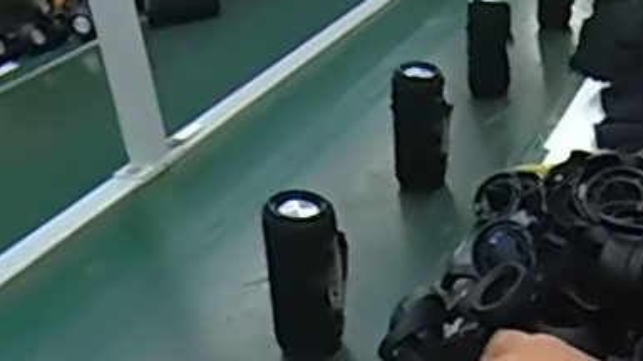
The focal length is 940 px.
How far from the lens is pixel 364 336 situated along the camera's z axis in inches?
40.86

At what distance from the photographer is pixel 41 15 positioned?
2.038 meters

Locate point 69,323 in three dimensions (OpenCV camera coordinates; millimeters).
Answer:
(-277, 158, 1056)

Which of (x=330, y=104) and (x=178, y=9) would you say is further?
(x=178, y=9)

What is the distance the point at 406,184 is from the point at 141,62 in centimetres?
41.2

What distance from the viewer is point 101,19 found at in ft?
4.208

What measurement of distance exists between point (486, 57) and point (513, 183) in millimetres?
435

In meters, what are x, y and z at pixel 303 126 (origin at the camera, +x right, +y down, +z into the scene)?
(-0.026, -0.083, 1.449)

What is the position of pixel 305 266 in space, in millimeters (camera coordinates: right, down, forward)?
(-14, 77, 837)

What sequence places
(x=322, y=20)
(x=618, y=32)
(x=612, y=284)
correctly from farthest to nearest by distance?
(x=322, y=20) → (x=618, y=32) → (x=612, y=284)

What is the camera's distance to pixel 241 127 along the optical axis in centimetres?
141.0

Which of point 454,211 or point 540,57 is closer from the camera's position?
point 454,211

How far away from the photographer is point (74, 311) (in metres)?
1.070

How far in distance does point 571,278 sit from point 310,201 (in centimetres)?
24.0

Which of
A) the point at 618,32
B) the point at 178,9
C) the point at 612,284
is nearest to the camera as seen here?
the point at 612,284

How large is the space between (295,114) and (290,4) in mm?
958

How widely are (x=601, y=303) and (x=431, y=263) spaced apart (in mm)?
331

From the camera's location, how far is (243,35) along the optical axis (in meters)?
2.148

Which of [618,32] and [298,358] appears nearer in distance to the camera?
[298,358]

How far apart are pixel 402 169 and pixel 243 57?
100.8 cm

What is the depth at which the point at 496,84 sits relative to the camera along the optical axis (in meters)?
1.432

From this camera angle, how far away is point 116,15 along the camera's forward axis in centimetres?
128.2

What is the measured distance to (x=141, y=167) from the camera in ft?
4.395
